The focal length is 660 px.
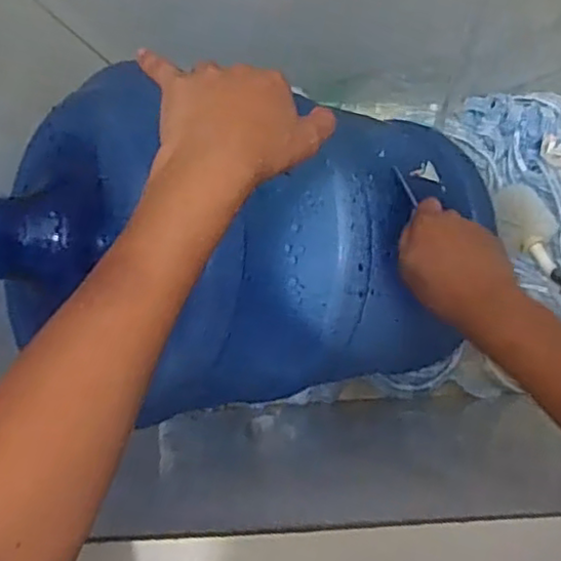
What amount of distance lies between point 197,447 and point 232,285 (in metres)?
0.425

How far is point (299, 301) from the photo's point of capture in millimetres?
470

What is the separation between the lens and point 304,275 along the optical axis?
0.464m

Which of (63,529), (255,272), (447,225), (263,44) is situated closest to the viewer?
(63,529)

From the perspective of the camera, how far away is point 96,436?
0.332 m

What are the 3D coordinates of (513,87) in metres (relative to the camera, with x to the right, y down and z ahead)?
(0.300, -0.247, 0.799)

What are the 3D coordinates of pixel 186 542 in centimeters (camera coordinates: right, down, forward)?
(-4.9, 14.2, 41.3)

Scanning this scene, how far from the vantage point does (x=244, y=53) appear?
69.8cm

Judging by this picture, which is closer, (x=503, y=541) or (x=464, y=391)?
(x=503, y=541)

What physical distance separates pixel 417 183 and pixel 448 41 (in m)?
0.293

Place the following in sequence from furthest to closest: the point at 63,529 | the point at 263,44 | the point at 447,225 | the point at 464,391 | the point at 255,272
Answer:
1. the point at 464,391
2. the point at 263,44
3. the point at 447,225
4. the point at 255,272
5. the point at 63,529

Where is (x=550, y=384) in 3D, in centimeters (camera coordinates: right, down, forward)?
(15.6, 5.9, 38.1)

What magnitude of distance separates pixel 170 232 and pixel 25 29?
33.3cm

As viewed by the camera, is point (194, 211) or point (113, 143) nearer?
point (194, 211)

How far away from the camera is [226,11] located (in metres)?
0.642

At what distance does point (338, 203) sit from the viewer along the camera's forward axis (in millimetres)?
485

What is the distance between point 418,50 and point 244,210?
45.2 centimetres

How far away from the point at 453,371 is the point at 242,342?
0.395 meters

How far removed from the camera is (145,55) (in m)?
0.442

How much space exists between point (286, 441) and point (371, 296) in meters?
0.320

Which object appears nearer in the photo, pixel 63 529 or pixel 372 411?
pixel 63 529

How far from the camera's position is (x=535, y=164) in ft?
2.483

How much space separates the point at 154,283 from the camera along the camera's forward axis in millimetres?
340
